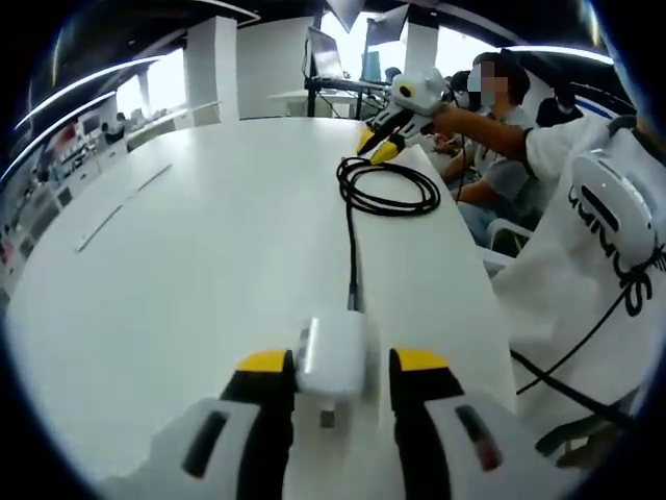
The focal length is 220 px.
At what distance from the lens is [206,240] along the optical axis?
203 millimetres

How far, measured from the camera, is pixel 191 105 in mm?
3011

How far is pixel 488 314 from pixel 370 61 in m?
1.651

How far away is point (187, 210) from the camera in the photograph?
9.52 inches

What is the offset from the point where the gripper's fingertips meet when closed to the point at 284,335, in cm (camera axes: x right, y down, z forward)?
(-3.3, 1.0, 1.5)

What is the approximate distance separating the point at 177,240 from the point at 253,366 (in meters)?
0.196

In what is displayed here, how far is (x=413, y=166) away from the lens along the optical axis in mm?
369

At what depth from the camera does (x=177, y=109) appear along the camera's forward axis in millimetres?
3320

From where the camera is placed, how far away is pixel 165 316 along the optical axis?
0.445 ft

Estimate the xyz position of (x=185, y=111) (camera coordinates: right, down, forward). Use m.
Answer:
(-2.038, -1.835, 2.001)

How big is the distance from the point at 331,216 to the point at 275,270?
0.092m

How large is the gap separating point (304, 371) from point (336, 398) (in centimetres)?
1.9

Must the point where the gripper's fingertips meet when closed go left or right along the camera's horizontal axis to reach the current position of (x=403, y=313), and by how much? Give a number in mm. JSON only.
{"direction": "right", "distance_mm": 53}

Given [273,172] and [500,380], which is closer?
[500,380]

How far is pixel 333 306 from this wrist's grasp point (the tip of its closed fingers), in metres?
0.035

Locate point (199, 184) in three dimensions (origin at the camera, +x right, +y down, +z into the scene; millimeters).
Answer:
(-222, -102, 294)

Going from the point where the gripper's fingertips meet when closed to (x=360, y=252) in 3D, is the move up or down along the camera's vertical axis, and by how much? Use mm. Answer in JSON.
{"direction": "up", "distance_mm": 46}

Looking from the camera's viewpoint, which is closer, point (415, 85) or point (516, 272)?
point (415, 85)

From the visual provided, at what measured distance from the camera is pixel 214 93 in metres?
2.859

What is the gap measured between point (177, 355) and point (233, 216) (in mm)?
167

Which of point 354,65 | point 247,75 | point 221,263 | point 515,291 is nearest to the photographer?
point 221,263

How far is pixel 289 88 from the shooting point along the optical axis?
148.34 inches

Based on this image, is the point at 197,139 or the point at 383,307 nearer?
the point at 383,307

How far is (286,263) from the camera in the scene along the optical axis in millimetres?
187

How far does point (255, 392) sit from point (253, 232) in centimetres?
17.4

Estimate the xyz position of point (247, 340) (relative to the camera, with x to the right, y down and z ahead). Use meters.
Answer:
(-0.062, 0.064, 0.134)

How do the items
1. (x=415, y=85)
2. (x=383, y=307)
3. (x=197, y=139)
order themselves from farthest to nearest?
(x=197, y=139)
(x=415, y=85)
(x=383, y=307)
